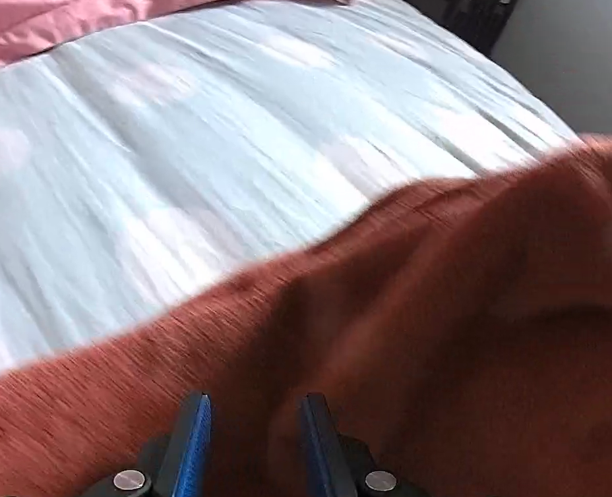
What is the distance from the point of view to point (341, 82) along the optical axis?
36.9 centimetres

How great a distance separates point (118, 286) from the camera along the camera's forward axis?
0.684ft

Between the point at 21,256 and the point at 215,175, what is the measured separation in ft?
0.451

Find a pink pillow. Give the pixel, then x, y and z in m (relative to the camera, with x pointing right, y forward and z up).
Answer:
(69,4), at (-0.242, 0.334, 0.281)

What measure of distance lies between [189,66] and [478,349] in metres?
0.347

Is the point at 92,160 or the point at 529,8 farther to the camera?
the point at 529,8

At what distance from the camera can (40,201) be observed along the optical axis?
229 millimetres

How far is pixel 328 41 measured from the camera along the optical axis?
1.372ft

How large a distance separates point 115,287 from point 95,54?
275 mm

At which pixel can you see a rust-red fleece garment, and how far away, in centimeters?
(451,300), 9.8 centimeters

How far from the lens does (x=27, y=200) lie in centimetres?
22.8

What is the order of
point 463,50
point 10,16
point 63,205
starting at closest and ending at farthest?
point 63,205 < point 10,16 < point 463,50

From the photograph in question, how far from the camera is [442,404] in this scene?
0.321 feet

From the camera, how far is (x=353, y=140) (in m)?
0.318

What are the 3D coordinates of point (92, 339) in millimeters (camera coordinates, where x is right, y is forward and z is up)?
(-110, 187, -46)

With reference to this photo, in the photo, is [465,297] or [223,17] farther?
[223,17]

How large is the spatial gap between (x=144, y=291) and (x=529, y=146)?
0.408m

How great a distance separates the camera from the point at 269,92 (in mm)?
335

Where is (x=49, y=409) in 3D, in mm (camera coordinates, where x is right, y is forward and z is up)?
(-86, 110, -53)
